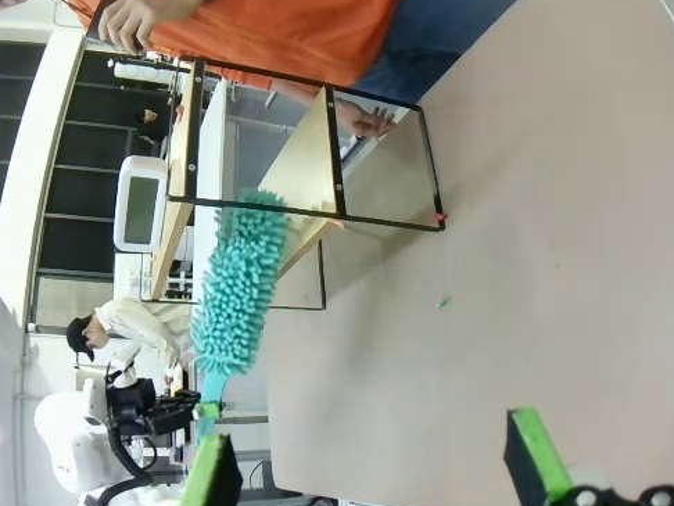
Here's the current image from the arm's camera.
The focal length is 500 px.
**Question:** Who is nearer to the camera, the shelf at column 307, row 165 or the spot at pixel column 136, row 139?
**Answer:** The shelf at column 307, row 165

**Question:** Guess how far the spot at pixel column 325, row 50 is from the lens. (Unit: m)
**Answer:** 0.777 m

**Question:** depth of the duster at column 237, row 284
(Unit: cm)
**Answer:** 67.6 cm

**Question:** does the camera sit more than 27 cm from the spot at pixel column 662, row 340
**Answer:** Yes

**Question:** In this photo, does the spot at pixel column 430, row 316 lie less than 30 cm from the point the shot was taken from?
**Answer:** No

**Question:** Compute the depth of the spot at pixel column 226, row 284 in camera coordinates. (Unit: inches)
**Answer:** 26.7 in

